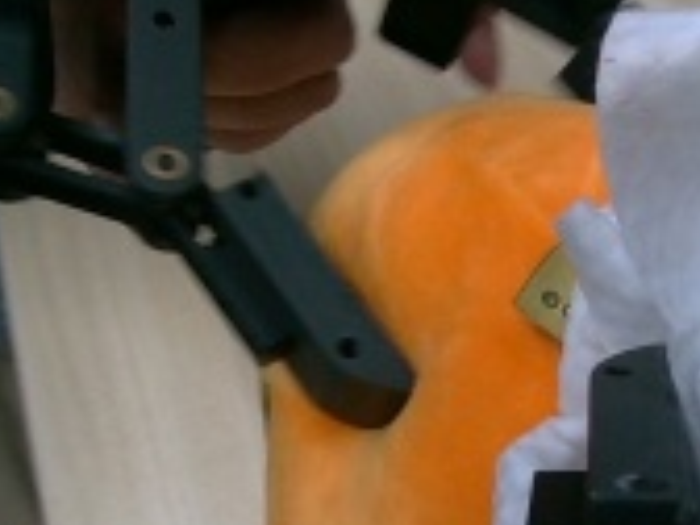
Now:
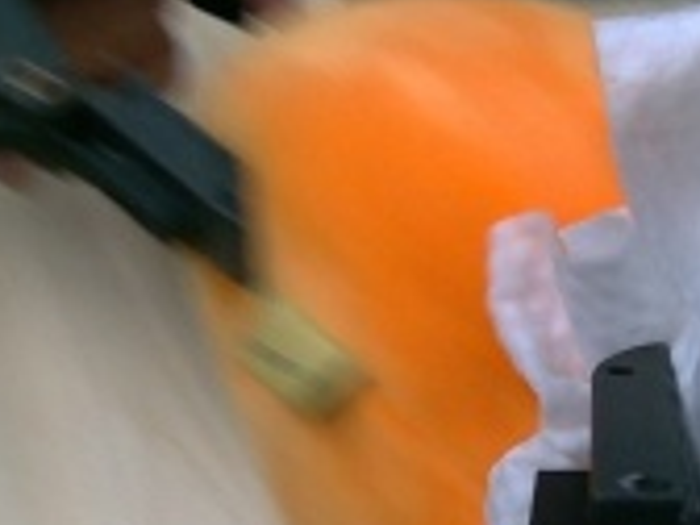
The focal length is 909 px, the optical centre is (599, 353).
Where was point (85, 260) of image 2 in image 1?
hidden
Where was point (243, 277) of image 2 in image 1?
moved
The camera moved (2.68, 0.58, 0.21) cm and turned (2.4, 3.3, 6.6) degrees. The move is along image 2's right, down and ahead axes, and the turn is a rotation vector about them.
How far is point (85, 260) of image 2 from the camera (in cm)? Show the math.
Same point in image 1: hidden, so can't triangulate
Estimated depth ≈ 26.8 cm
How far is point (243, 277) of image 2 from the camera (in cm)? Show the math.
Same point in image 1: it moved, so can't triangulate
Estimated depth ≈ 14.1 cm
